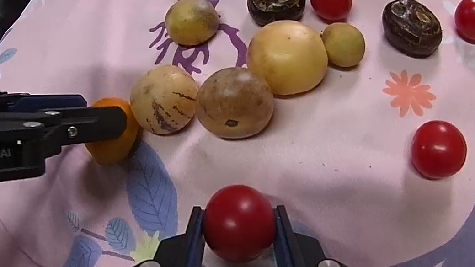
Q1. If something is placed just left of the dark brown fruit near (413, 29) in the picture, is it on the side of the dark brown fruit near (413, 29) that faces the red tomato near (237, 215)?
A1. Yes.

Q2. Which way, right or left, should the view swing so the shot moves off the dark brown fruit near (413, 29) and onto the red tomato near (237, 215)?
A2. Left.

